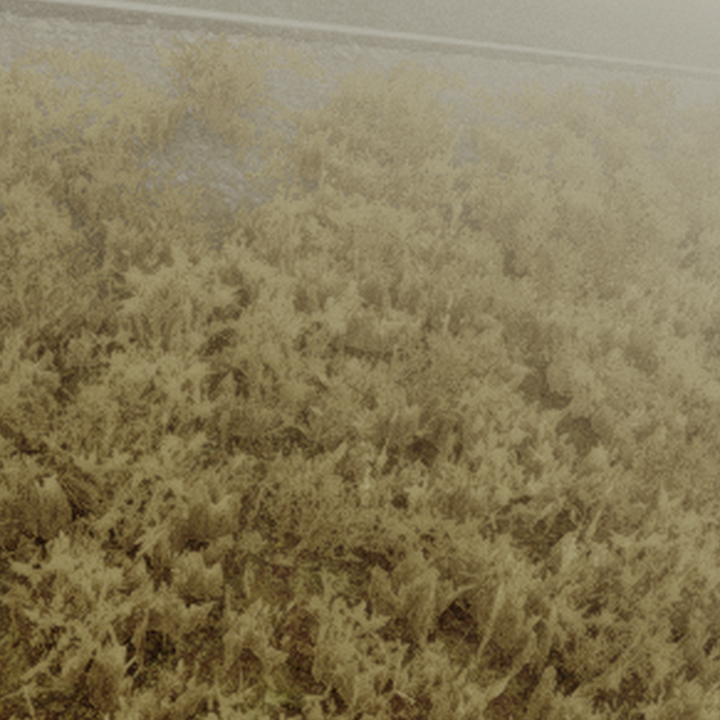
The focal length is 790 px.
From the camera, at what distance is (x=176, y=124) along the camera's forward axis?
651 cm

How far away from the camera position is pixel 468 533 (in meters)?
3.79

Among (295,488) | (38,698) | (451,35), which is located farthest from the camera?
(451,35)

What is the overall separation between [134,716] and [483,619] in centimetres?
163

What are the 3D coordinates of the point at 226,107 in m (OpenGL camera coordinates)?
(-1.10, 2.15, -6.71)

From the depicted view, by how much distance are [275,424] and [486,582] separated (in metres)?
1.44

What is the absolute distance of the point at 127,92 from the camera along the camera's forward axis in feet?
17.7

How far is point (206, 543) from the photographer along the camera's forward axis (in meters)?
3.85

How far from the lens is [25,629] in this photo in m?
3.30

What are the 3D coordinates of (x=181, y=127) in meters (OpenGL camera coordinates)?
(-1.47, 1.99, -6.79)

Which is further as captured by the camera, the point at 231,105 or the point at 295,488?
the point at 231,105

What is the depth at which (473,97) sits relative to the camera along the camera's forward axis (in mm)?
9611

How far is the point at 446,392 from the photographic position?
4667 millimetres

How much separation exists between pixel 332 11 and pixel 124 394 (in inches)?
314

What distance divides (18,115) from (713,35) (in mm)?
18757

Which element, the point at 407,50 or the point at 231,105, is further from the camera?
the point at 407,50

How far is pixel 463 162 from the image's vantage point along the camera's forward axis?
294 inches

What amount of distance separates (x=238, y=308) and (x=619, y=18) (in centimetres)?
1498

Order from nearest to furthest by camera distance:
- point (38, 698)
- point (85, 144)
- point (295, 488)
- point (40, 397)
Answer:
point (38, 698)
point (295, 488)
point (40, 397)
point (85, 144)

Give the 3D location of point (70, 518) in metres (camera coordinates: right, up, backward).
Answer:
(-1.21, -0.65, -3.65)

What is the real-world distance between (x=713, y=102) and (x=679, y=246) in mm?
7128

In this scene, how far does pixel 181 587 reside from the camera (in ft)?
11.6
